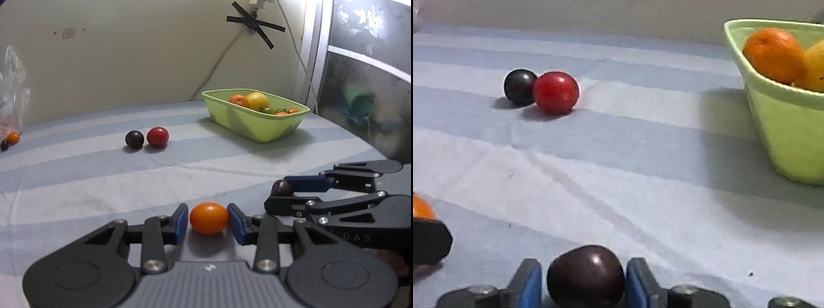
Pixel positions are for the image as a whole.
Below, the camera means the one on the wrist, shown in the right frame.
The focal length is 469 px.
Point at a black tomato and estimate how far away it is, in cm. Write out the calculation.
Pixel: (519, 85)
Edge pixels: (517, 106), (522, 69)
Size in the image = sqrt((522 - 517)^2 + (106 - 69)^2) = 37 px
Real size ≈ 2.6 cm
Distance = focal length * real size / size in the image = 469 * 2.6 / 37 = 33.0 cm
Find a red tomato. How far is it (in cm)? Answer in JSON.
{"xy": [556, 93], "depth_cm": 29.5}
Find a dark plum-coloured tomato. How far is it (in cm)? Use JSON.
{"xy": [585, 280], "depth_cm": 13.3}
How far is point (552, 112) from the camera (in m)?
0.303
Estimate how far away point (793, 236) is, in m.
0.183
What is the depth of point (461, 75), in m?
0.397
